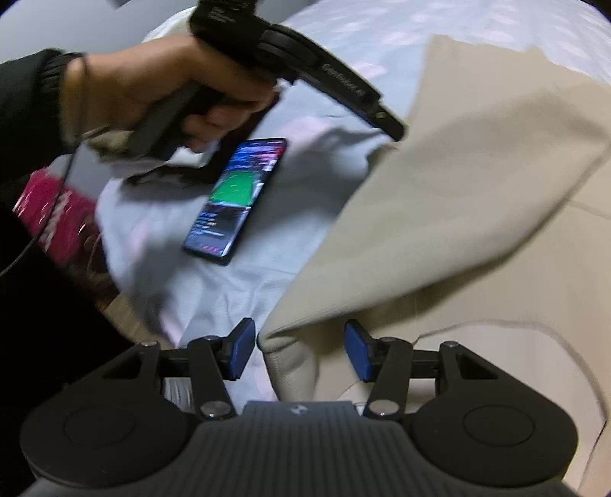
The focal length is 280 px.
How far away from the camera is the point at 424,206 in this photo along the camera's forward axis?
0.20 metres

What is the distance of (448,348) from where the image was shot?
0.08 metres

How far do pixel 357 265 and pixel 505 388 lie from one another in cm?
12.9

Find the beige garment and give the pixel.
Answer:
(477, 199)

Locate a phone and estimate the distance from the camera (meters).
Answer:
[237, 197], 0.285 meters

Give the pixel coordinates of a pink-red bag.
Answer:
(57, 218)

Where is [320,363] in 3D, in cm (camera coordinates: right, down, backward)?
(1.2, 6.9, -17.8)

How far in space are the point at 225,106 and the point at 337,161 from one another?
127 millimetres

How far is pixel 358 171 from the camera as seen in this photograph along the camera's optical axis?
0.815 feet

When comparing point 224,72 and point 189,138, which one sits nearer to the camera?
point 224,72

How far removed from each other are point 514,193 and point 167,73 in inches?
10.16

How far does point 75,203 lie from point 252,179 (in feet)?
3.76

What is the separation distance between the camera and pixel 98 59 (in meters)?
0.12

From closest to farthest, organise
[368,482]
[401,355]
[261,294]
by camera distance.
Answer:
[368,482], [401,355], [261,294]

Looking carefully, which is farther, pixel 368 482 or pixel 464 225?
pixel 464 225

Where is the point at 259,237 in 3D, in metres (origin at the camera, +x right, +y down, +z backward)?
(-0.040, -0.019, -0.261)

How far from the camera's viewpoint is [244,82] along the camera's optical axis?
0.514 ft

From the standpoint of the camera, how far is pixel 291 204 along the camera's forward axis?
0.861 feet

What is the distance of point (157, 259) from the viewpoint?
0.31m

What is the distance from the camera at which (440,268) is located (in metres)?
0.17
